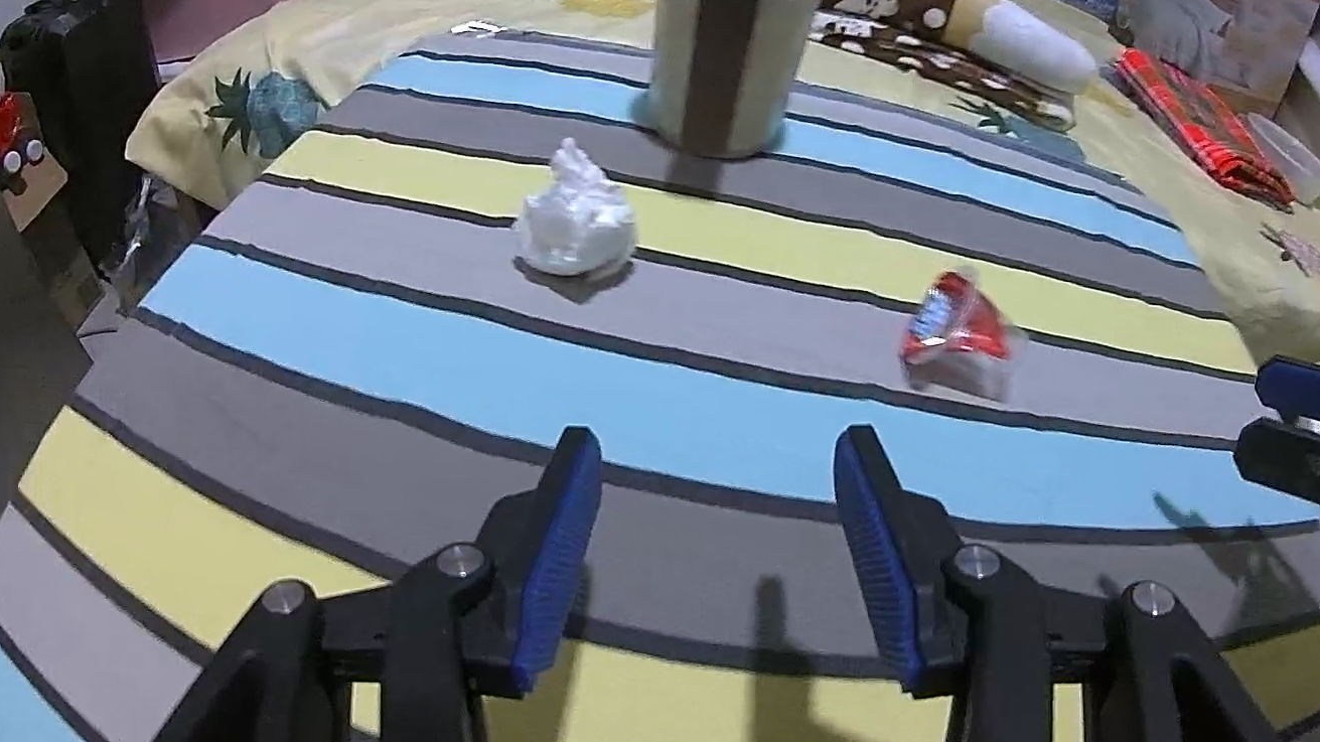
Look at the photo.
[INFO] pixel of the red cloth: (1207, 123)
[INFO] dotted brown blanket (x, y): (933, 13)
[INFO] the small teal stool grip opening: not visible
